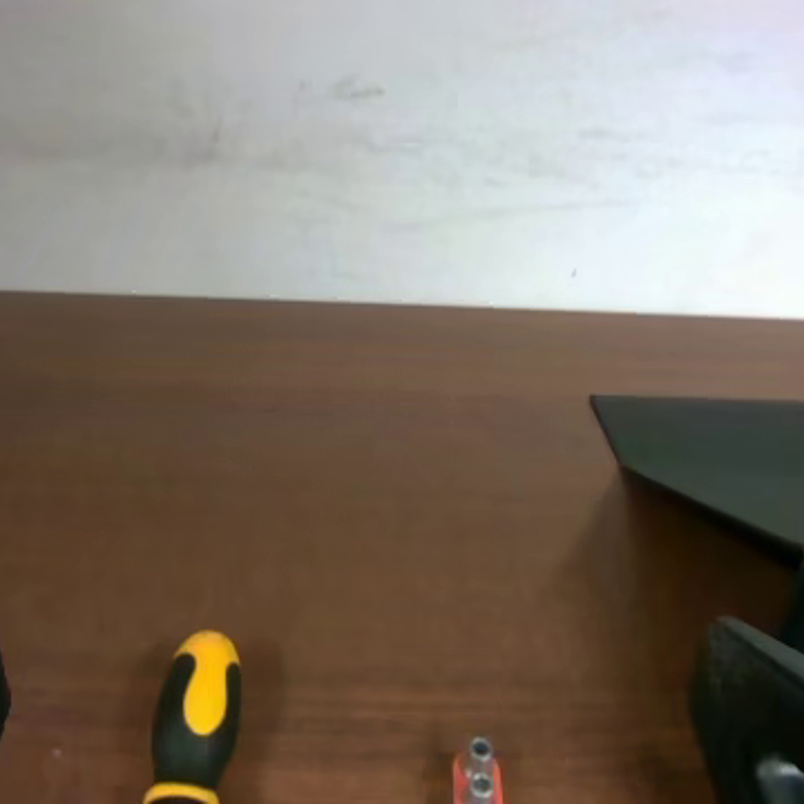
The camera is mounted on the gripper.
The distance separating the yellow-and-black screwdriver from the fingertips is 177 mm.
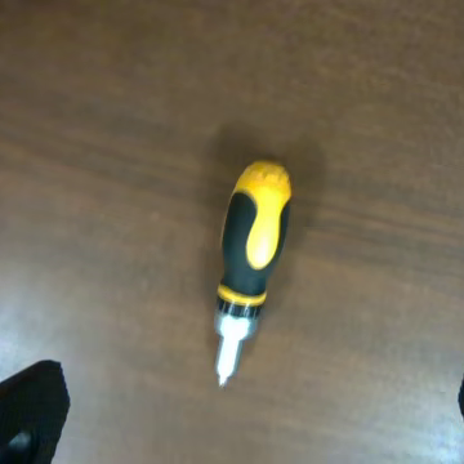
The distance separating the yellow-and-black stubby screwdriver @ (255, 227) from the fingertips is 100 mm.
